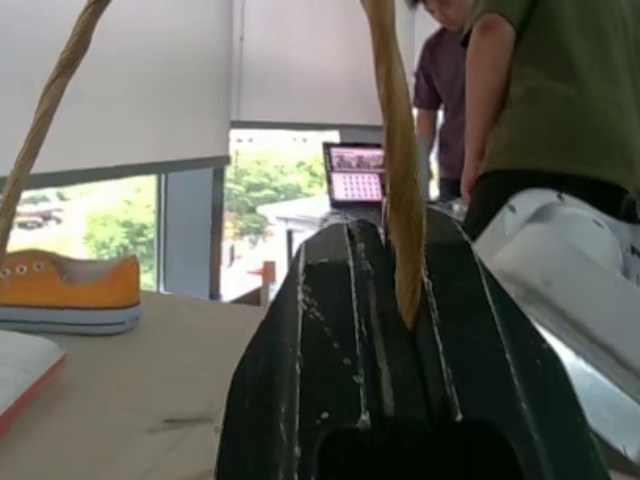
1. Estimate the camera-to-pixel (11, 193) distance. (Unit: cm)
14.5 cm
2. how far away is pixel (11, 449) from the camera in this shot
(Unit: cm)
42.6 cm
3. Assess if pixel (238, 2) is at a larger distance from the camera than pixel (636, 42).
yes
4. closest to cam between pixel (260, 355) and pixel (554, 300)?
pixel (260, 355)
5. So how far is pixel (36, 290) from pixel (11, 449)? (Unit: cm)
23.7 cm
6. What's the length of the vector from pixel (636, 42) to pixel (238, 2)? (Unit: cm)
91.0 cm
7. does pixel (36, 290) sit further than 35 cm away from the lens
yes
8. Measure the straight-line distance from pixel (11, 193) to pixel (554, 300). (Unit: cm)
12.2 cm
